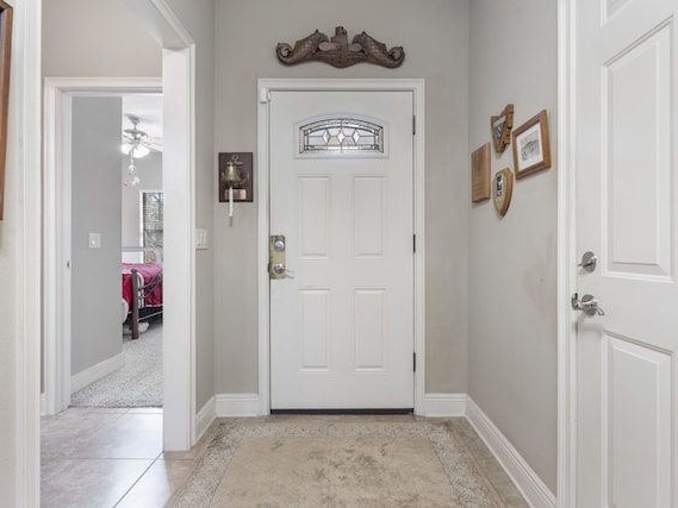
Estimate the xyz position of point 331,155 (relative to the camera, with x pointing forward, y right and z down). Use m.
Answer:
(2.56, -0.04, -0.63)

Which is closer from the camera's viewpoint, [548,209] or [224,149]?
[548,209]

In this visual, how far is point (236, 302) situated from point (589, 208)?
6.55ft

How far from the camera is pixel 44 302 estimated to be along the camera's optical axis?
262cm

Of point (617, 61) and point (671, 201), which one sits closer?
point (671, 201)

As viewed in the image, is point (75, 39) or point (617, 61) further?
point (75, 39)

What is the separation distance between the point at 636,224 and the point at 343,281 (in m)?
1.72

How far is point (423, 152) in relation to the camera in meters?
2.54

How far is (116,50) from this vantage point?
2630 mm

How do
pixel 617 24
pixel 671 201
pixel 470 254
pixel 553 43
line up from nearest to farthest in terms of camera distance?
pixel 671 201 < pixel 617 24 < pixel 553 43 < pixel 470 254

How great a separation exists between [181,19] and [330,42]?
2.95 ft

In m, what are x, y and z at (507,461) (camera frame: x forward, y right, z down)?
(1.88, 0.80, 0.98)

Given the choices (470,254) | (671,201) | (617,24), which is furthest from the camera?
(470,254)

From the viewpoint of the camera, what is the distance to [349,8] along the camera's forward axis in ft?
8.35

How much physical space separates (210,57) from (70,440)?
92.5 inches

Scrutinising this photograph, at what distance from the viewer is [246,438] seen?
2.24 metres

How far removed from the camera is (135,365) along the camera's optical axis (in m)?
3.53

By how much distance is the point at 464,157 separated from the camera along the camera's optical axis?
2.53 meters

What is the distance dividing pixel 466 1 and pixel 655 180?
2.08 metres

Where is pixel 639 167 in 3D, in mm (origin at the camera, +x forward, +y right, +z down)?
(1062, 808, -234)

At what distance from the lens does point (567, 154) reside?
1.39 metres

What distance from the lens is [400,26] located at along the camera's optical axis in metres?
2.54

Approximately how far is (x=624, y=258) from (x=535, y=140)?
0.66 m
